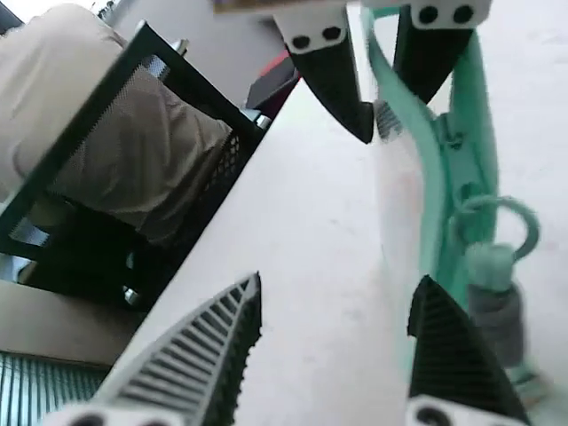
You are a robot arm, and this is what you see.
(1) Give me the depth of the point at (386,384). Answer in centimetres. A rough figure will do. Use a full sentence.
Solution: The point at (386,384) sits 30 cm from the camera.
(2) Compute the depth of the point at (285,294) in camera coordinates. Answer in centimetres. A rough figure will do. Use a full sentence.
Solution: The point at (285,294) lies at roughly 44 cm from the camera.
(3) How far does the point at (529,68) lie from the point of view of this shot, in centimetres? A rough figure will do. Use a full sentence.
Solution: The point at (529,68) is at a depth of 32 cm.
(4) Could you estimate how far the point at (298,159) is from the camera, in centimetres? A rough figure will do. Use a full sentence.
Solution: The distance between the lens and the point at (298,159) is 55 cm.
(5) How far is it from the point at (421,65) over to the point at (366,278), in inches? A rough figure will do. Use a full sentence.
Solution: As the crow flies, the point at (421,65) to the point at (366,278) is 9 in.
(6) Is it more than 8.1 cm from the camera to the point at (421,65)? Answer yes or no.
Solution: Yes.
